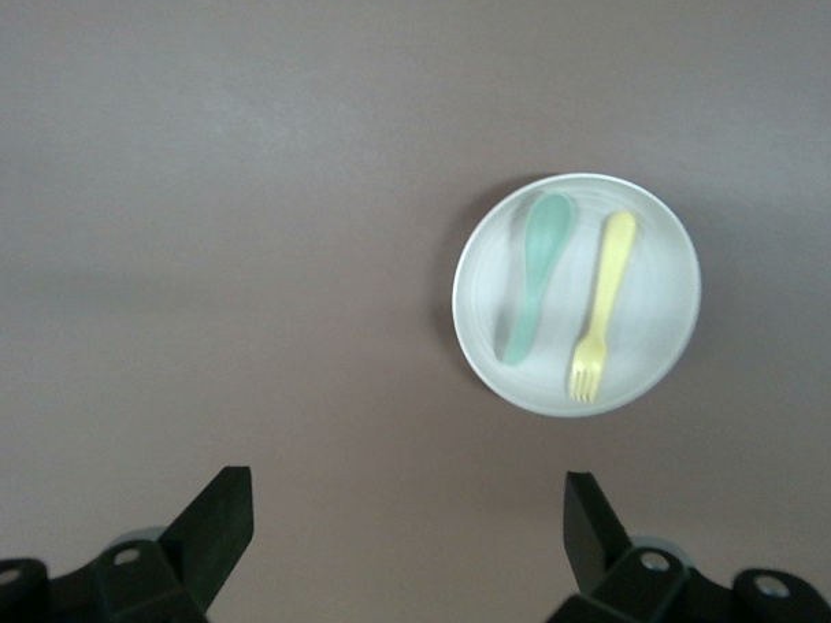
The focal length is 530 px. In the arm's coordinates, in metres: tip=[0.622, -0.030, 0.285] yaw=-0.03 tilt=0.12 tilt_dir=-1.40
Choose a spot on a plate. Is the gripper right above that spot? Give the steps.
Plate: at (656, 260)
Going straight down, the gripper lands at: (421, 305)
Gap right in the image ≈ 0.195 m
Gap up in the image ≈ 0.034 m
Image right, in the arm's axes = (cos(yaw), sin(yaw)) = (cos(-0.03), sin(-0.03)) = (1.000, -0.030)
Image up, in the arm's axes = (-sin(yaw), cos(yaw)) = (0.030, 1.000)
Move = gap right * image right + gap up * image up = 0.195 * (1.000, -0.030) + 0.034 * (0.030, 1.000) = (0.196, 0.028) m
Target = tip + move = (0.622, -0.030) + (0.196, 0.028) = (0.818, -0.002) m
Distance to move = sqrt(0.196^2 + 0.028^2) = 0.198 m
Lined up (within 0.02 m)? 0.198 >= 0.02, so no
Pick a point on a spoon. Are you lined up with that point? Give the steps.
Spoon: at (533, 277)
Going straight down, the gripper lands at: (421, 305)
Gap right in the image ≈ 0.091 m
Gap up in the image ≈ 0.023 m
Image right, in the arm's axes = (cos(yaw), sin(yaw)) = (cos(-0.03), sin(-0.03)) = (1.000, -0.030)
Image up, in the arm's axes = (-sin(yaw), cos(yaw)) = (0.030, 1.000)
Move = gap right * image right + gap up * image up = 0.091 * (1.000, -0.030) + 0.023 * (0.030, 1.000) = (0.092, 0.020) m
Target = tip + move = (0.622, -0.030) + (0.092, 0.020) = (0.714, -0.010) m
Distance to move = sqrt(0.092^2 + 0.020^2) = 0.094 m
Lined up (within 0.02 m)? 0.094 >= 0.02, so no
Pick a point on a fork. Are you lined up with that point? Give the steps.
Fork: at (603, 303)
Going straight down, the gripper lands at: (421, 305)
Gap right in the image ≈ 0.150 m
Gap up in the image ≈ 0.000 m
Image right, in the arm's axes = (cos(yaw), sin(yaw)) = (cos(-0.03), sin(-0.03)) = (1.000, -0.030)
Image up, in the arm's axes = (-sin(yaw), cos(yaw)) = (0.030, 1.000)
Move = gap right * image right + gap up * image up = 0.150 * (1.000, -0.030) + 0.000 * (0.030, 1.000) = (0.150, -0.004) m
Target = tip + move = (0.622, -0.030) + (0.150, -0.004) = (0.772, -0.034) m
Distance to move = sqrt(0.150^2 + (-0.004)^2) = 0.150 m
Lined up (within 0.02 m)? 0.150 >= 0.02, so no
